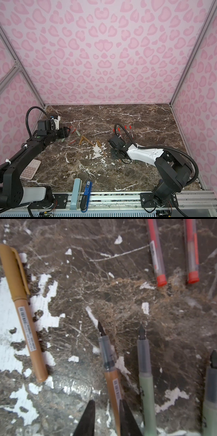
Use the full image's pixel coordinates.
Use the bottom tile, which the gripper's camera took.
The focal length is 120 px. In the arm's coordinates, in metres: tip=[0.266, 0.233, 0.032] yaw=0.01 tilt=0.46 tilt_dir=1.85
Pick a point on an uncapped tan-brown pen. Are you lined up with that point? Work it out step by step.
Uncapped tan-brown pen: at (112, 384)
Going straight down, the gripper lands at: (108, 387)
Error right in the image ≈ 0.003 m
Error up in the image ≈ 0.002 m
Image right, in the arm's axes = (cos(yaw), sin(yaw)) = (cos(0.01), sin(0.01)) = (1.000, 0.010)
Image up, in the arm's axes = (-sin(yaw), cos(yaw)) = (-0.010, 1.000)
Move = error right * image right + error up * image up = 0.003 * (1.000, 0.010) + 0.002 * (-0.010, 1.000) = (0.003, 0.002) m
New position = tip + move = (0.266, 0.233) + (0.003, 0.002) = (0.269, 0.235) m
Distance to move = sqrt(0.003^2 + 0.002^2) = 0.004 m
Lined up (within 0.02 m)? 0.004 < 0.02, so yes
